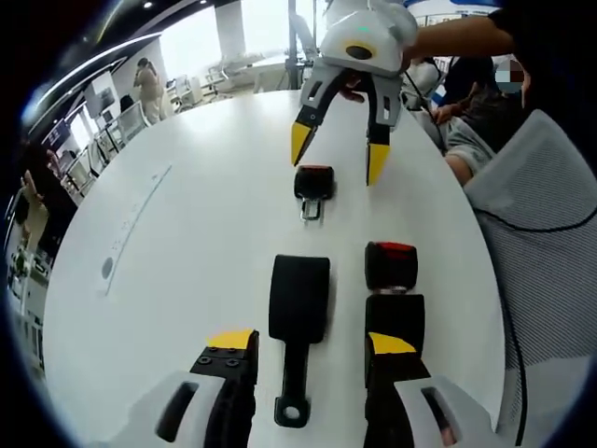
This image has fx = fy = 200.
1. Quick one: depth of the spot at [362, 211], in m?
It's about 0.24 m away.
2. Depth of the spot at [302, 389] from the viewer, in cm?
Close to 13 cm.
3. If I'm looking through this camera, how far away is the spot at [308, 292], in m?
Around 0.15 m.
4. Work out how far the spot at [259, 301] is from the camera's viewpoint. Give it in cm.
Close to 18 cm.
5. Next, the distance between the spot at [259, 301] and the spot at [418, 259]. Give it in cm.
About 18 cm, straight-line.
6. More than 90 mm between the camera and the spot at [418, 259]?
yes
